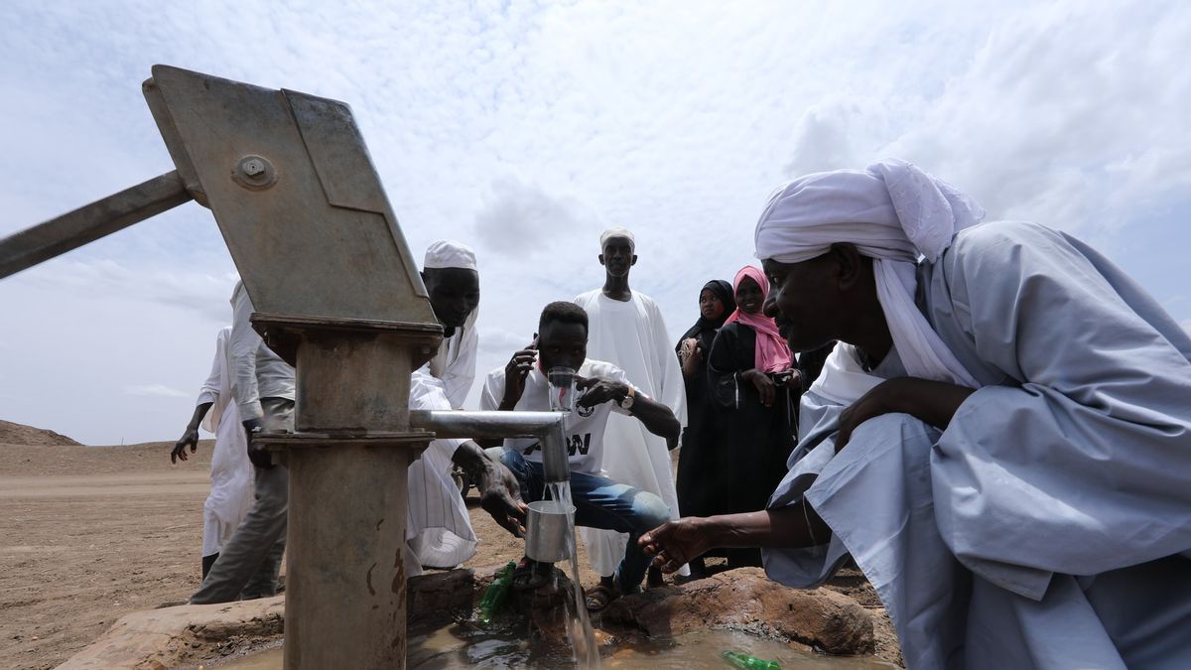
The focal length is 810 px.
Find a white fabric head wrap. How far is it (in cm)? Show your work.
Location: (876, 232)
Edges: (812, 176), (977, 385)
Size in pixels = sqrt((977 - 812)^2 + (385 - 176)^2) = 266 px
Real size: about 45.1 cm
Distance = focal length * real size / size in pixels = 810 * 45.1 / 266 = 137.3 cm
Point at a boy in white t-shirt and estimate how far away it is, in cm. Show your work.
Location: (580, 440)
Edges: (542, 312), (623, 593)
Size in pixels = sqrt((623 - 542)^2 + (593 - 312)^2) = 292 px
Real size: about 97.3 cm
Distance = focal length * real size / size in pixels = 810 * 97.3 / 292 = 269.9 cm
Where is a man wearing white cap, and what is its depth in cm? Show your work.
Location: (654, 378)
Edges: (621, 228), (650, 586)
Size in pixels = sqrt((650 - 621)^2 + (586 - 228)^2) = 359 px
Real size: about 153.6 cm
Distance = focal length * real size / size in pixels = 810 * 153.6 / 359 = 346.6 cm
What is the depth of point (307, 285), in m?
1.11
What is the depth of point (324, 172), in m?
1.14
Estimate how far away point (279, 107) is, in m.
1.14
